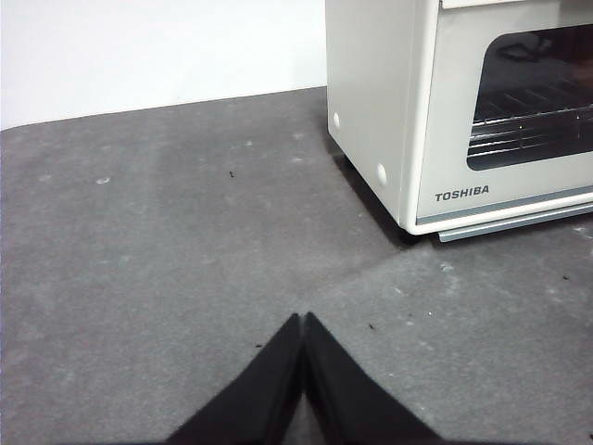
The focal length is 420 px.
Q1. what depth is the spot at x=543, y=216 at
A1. The spot at x=543, y=216 sits 328mm from the camera.

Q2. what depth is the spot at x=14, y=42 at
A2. The spot at x=14, y=42 sits 581mm from the camera.

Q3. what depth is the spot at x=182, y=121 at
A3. The spot at x=182, y=121 sits 613mm from the camera.

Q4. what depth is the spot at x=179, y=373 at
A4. The spot at x=179, y=373 sits 253mm from the camera.

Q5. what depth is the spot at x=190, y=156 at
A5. The spot at x=190, y=156 sits 510mm from the camera.

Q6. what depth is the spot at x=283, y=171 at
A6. The spot at x=283, y=171 sits 465mm from the camera.

